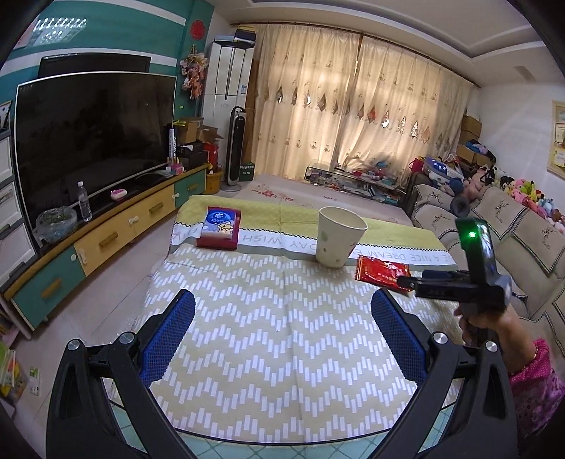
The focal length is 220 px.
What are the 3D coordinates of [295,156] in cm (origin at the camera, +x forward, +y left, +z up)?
(274.6, -20.4, 101.0)

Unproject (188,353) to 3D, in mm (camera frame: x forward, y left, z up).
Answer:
(184, 95, -124)

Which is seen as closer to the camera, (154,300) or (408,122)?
(154,300)

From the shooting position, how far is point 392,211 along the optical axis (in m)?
2.164

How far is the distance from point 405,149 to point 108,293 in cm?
329.4

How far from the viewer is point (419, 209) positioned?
6.025 feet

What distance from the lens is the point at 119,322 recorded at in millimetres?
796

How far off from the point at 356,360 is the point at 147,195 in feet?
5.082

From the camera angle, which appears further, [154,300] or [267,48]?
[267,48]

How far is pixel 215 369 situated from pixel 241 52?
2.746m

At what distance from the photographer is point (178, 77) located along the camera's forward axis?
1608 millimetres

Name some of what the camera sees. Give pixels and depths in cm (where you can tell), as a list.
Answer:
- pink sleeve (530,374)
- beige sofa (512,247)
- cup (338,237): 31.3 cm
- low cabinet (106,239): 99.3 cm
- TV (91,141)

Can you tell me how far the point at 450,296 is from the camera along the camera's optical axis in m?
0.184

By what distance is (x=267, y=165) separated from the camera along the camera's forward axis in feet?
9.330

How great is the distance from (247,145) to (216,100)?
74.3 centimetres

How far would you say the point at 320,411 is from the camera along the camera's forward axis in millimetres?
151

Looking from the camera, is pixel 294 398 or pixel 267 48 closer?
pixel 294 398

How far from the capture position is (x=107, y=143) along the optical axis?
1038 mm
